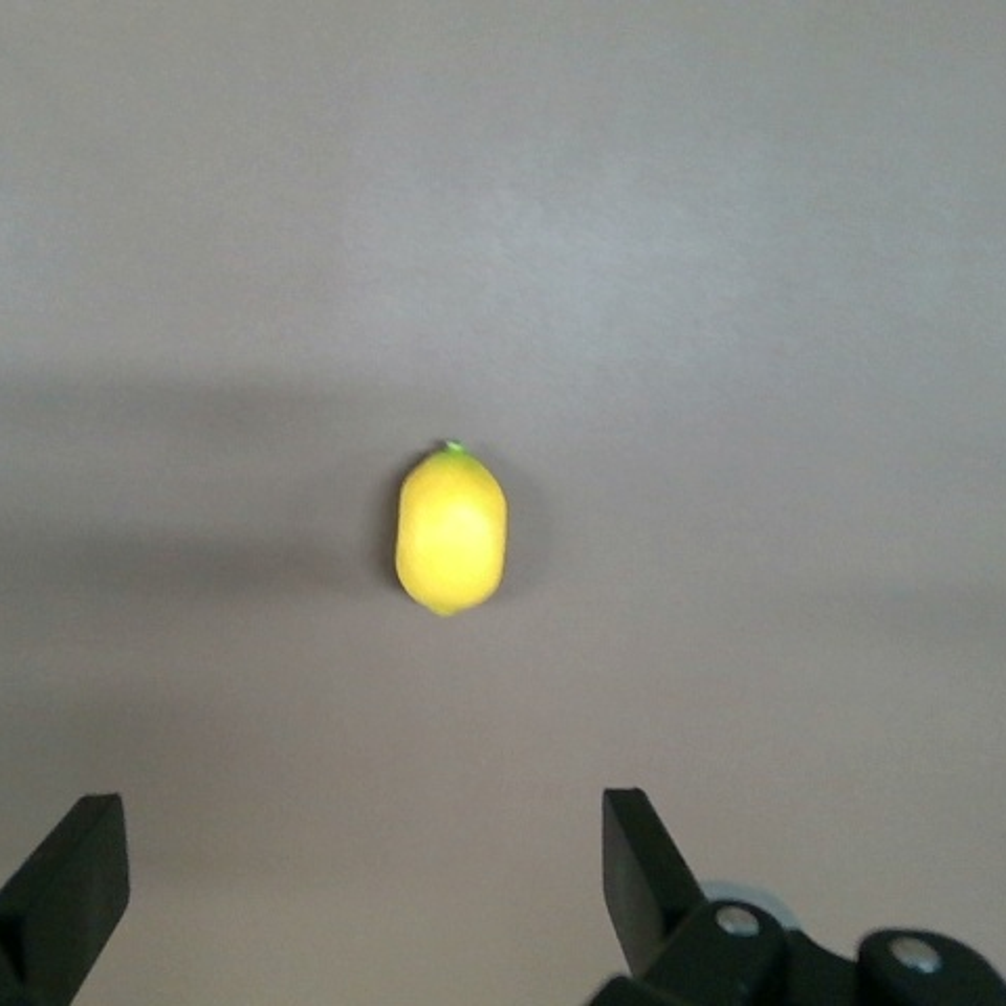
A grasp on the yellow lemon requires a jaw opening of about 54 millimetres.
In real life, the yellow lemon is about 90 millimetres long.
